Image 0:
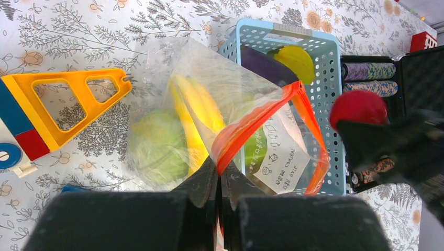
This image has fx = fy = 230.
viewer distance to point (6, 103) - 242 mm.
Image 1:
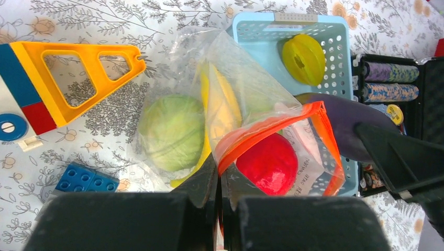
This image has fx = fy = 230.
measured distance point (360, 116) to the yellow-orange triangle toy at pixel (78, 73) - 355 mm.
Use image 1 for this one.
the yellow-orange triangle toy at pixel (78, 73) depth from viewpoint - 285 mm.
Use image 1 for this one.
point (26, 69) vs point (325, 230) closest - Point (325, 230).
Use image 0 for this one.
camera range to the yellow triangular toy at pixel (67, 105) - 300 mm.
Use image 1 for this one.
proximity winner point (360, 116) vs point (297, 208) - Point (297, 208).
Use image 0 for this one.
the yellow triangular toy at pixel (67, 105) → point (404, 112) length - 714 mm.
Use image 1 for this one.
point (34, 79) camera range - 235 mm.
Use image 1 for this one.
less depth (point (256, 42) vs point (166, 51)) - Point (166, 51).
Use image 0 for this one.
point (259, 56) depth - 363 mm.
